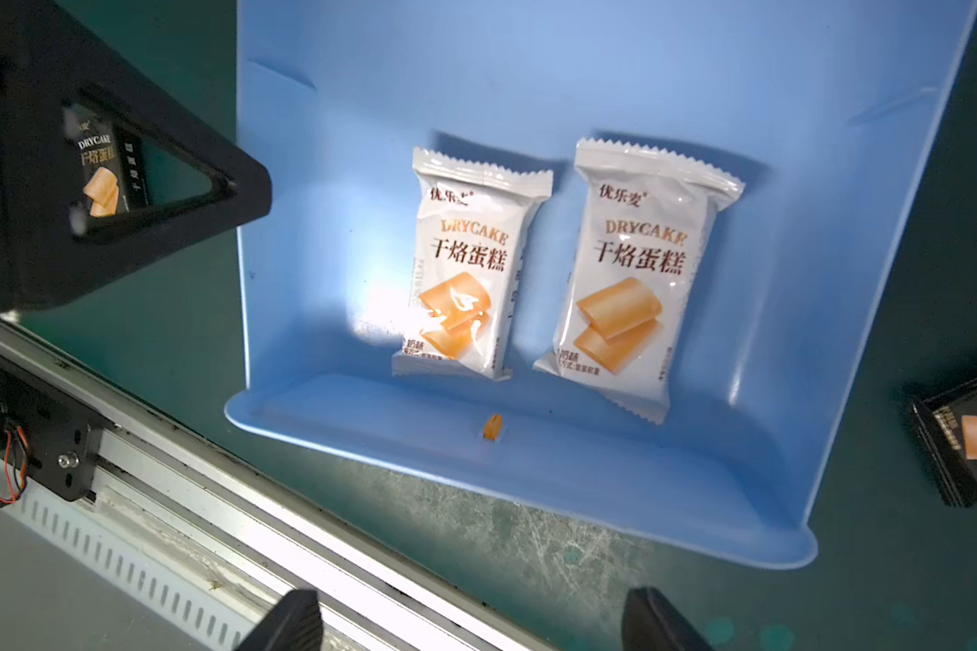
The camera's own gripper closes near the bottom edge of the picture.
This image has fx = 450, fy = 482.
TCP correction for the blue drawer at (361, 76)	left by 45 mm, then up by 107 mm
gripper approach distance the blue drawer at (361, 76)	175 mm
